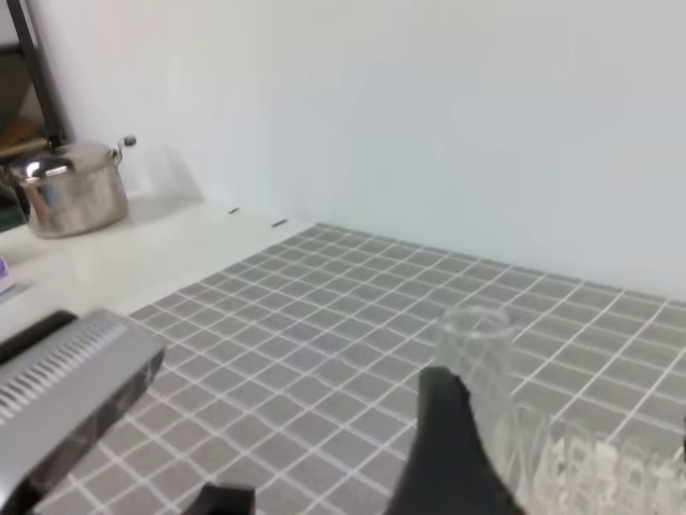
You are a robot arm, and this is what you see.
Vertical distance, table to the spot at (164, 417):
0.0 in
